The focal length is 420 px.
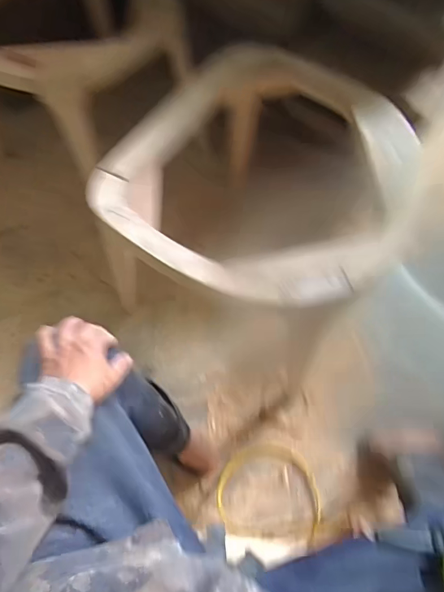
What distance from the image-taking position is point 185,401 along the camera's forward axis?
100.9 cm

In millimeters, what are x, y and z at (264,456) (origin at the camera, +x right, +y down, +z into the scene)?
(94, 357, 942)

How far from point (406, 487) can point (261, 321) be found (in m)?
0.483

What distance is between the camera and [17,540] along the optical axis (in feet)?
1.179

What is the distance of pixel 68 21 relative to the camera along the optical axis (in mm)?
1264

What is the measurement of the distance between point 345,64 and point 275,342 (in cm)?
63.0

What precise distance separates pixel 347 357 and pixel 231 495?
41.3cm

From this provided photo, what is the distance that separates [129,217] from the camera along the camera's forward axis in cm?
68.4

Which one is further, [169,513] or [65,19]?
[65,19]

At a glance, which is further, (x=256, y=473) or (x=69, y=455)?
(x=256, y=473)

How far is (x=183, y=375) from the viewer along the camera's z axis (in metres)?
1.034

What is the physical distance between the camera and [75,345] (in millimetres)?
540

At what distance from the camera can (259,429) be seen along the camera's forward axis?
38.08 inches

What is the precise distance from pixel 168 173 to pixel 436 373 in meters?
0.889

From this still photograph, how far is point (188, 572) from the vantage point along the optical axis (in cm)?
36.8

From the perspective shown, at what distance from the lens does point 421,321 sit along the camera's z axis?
3.607 feet

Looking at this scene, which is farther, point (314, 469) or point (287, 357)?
point (287, 357)

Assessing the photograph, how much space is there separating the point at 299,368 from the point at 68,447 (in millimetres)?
674

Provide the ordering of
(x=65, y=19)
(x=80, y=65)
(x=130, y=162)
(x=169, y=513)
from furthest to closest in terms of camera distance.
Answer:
(x=65, y=19) → (x=80, y=65) → (x=130, y=162) → (x=169, y=513)

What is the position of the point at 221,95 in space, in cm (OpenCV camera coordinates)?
(-0.2, -43.6, 92.0)

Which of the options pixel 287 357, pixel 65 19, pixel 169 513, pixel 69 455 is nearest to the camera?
pixel 69 455

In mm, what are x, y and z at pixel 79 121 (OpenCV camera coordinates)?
(-308, -379, 915)

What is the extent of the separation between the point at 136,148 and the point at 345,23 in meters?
0.505
